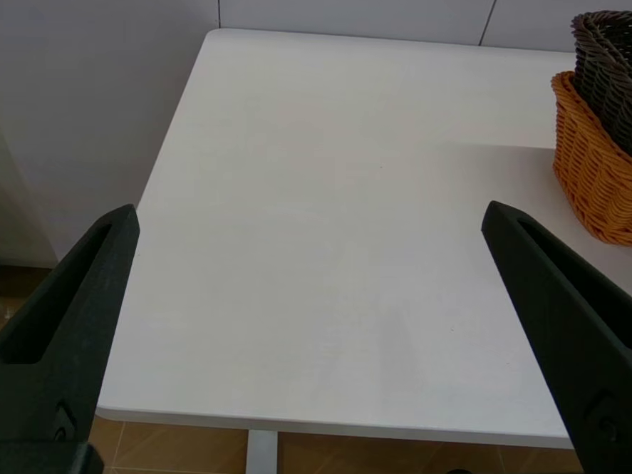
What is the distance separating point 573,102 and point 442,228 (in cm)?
16.6

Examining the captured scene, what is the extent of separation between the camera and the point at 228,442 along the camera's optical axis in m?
0.872

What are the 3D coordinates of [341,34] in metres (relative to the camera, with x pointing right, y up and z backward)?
(0.037, 0.300, -0.683)

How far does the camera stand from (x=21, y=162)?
0.840m

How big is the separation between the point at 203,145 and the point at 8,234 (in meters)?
0.808

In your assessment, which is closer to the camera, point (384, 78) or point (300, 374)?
point (300, 374)

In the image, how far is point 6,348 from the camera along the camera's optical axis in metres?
0.072

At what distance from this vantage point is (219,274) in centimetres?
35.3

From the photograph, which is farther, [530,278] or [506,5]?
[506,5]

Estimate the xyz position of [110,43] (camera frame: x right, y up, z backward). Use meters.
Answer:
(-0.313, 0.294, -0.675)

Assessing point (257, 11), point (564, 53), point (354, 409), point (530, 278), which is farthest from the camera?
point (564, 53)

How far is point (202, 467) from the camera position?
839 millimetres

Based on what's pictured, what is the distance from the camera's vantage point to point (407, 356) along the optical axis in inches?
12.74

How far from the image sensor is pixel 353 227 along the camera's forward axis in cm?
40.7

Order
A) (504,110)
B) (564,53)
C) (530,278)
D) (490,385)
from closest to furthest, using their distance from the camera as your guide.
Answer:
(530,278) → (490,385) → (504,110) → (564,53)

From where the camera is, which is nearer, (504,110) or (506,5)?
(504,110)

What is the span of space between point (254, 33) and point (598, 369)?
678mm

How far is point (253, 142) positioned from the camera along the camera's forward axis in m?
0.478

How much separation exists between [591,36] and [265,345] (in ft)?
1.253

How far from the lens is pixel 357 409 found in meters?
0.292

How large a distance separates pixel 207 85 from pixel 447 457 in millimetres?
792

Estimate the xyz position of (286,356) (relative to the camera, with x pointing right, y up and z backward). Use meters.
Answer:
(-0.020, -0.081, -0.311)

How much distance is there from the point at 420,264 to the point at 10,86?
732 millimetres
